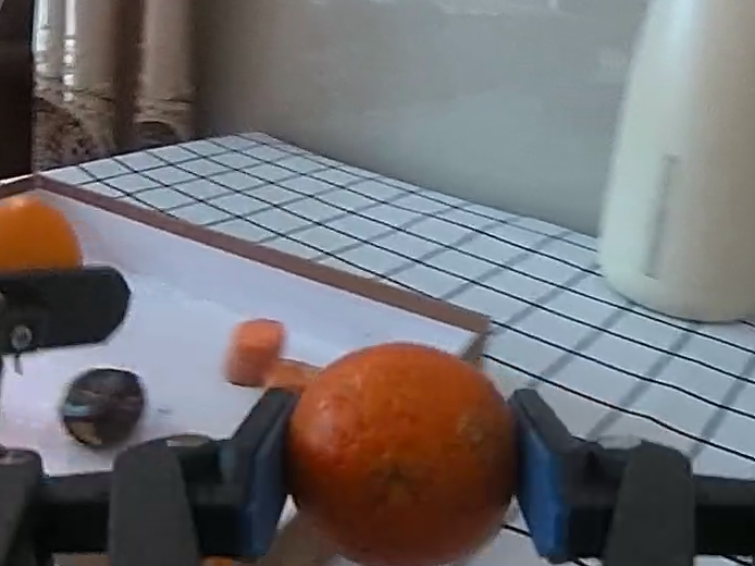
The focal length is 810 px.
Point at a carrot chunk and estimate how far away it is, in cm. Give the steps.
Pixel: (256, 349)
Opposite edges: (248, 387), (261, 319)
Size in the image = sqrt((261 - 248)^2 + (387 - 319)^2) = 69 px
True size: about 3.4 cm
Distance = focal length * true size / size in the image = 810 * 3.4 / 69 = 39.9 cm
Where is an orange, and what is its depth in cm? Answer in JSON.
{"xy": [403, 452], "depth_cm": 11.7}
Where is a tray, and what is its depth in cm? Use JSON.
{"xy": [312, 287], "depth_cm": 42.9}
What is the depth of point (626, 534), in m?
0.075
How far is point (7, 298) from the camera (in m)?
0.151
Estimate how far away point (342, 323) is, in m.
0.427
